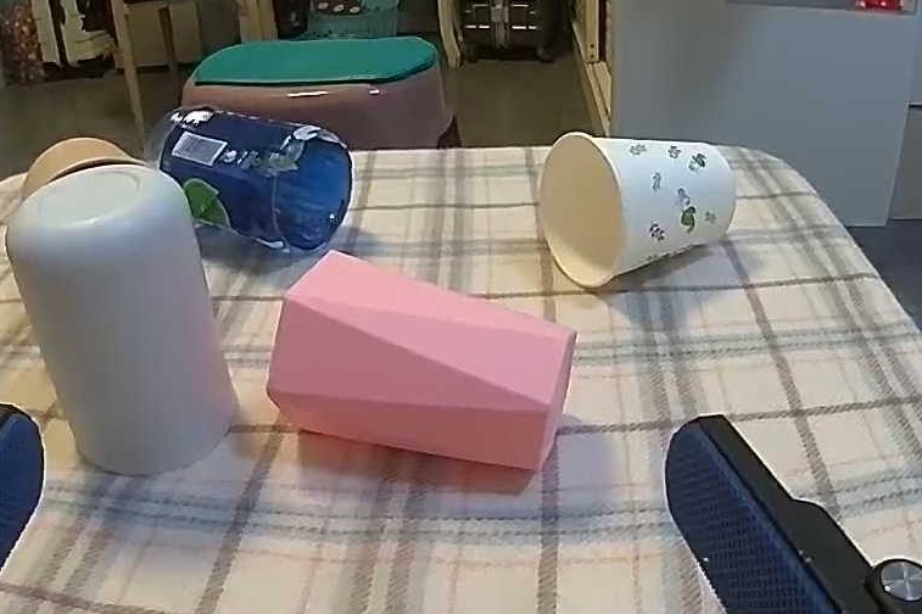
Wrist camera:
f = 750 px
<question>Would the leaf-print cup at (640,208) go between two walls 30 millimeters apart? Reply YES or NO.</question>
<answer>NO</answer>
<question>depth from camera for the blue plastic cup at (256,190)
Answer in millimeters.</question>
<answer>About 376 millimeters</answer>
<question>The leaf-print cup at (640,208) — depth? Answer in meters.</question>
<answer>About 0.314 meters</answer>
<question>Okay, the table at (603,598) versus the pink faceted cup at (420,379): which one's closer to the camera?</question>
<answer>The table</answer>
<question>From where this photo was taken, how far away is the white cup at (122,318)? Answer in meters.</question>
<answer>About 0.240 meters</answer>
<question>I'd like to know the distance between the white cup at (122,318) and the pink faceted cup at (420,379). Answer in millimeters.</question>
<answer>About 100 millimeters</answer>
